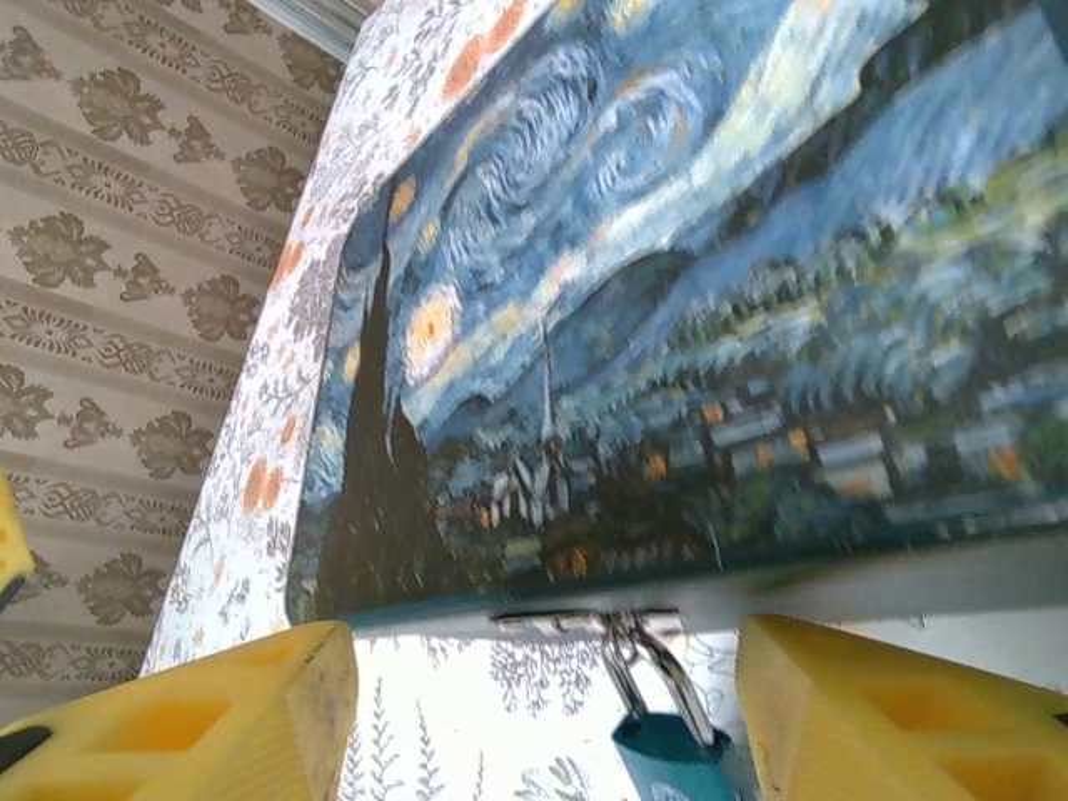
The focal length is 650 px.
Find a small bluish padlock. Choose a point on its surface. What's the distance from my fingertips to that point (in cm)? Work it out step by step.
Where the fingertips would meet: pixel (547, 648), depth ≈ 9.3 cm
Small bluish padlock: pixel (680, 758), depth ≈ 11.9 cm
Ahead = object depth - fingertip depth = 11.9 - 9.3 = 2.6 cm
Right of the fingertips ≈ 2.5 cm
Down from the fingertips ≈ 3.0 cm
Distance = √(ahead² + right² + down²) = √(2.6² + 2.5² + 3.0²) = 4.7 cm
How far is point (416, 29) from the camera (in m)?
0.480
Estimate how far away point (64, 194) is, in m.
0.566
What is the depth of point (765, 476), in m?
0.071
